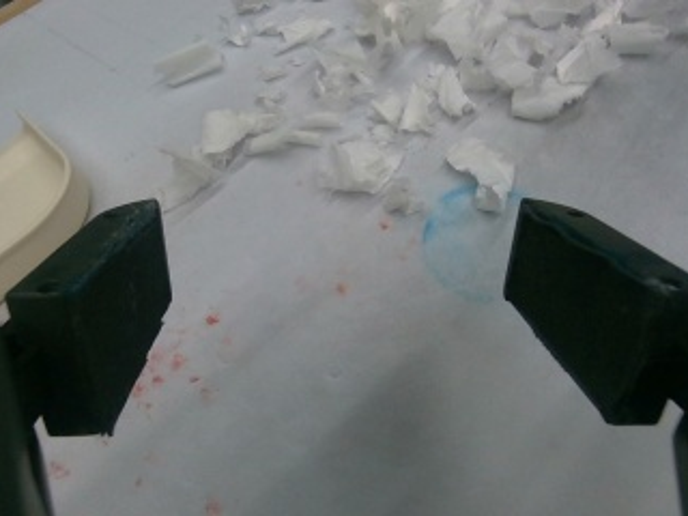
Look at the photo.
Question: Judging by depth only, is the spot at pixel [351, 338] nearer to the viewer than the spot at pixel [177, 181]? Reply YES or NO.
Answer: YES

Question: distance camera the spot at pixel [428, 160]
(in inches)
Answer: approx. 7.2 inches

Question: How far off is the spot at pixel [534, 37] from whoever took this picture in inches?
Answer: approx. 8.2 inches

Question: From the camera, how far is the spot at pixel [405, 484] in inches?
Answer: approx. 4.8 inches

